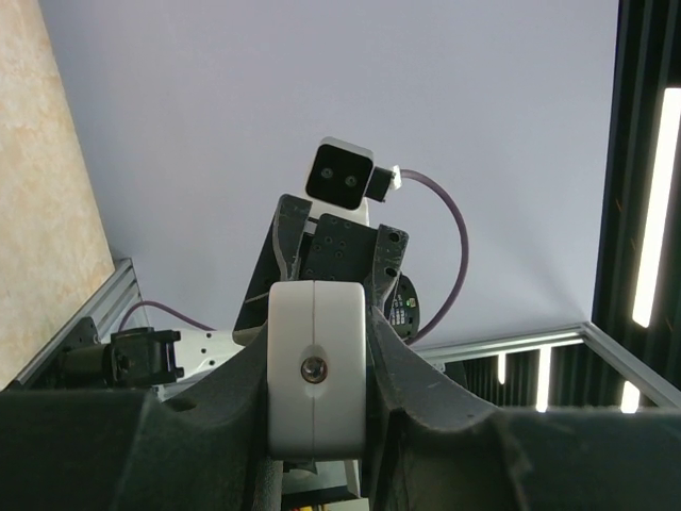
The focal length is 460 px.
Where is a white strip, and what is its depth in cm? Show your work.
Location: (669, 122)
Endpoints: (640, 323), (675, 88)
Size in the image = sqrt((675 - 640)^2 + (323 - 88)^2) = 238 px
Physical size: about 118.1 cm
Depth = focal length * physical size / size in the image = 460 * 118.1 / 238 = 228.3 cm
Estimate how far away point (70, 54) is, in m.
0.74
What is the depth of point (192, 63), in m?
0.77
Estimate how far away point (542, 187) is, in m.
0.89
